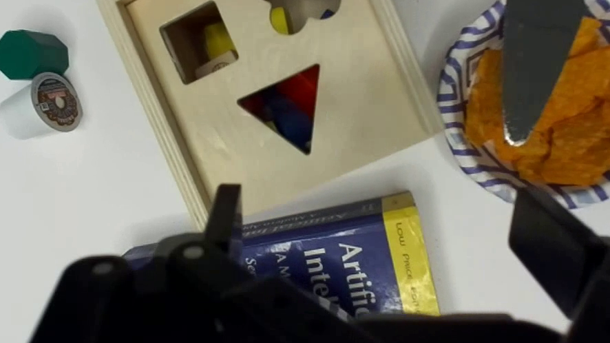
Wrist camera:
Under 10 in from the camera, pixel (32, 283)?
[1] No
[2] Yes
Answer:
1
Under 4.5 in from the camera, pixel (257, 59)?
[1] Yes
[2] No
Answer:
2
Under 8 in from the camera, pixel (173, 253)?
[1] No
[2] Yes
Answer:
2
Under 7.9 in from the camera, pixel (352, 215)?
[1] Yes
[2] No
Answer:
2
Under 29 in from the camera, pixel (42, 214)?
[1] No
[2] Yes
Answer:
2
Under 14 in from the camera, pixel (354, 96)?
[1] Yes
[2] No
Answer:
1
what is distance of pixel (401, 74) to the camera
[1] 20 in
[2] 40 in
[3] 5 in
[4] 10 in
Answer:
4
